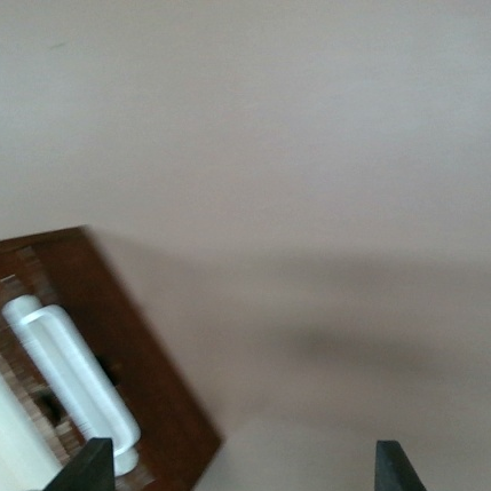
### I'm aiming for the white handle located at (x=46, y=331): left or right from here?
left

### Range to the white handle in metres? Round it.
~0.44m

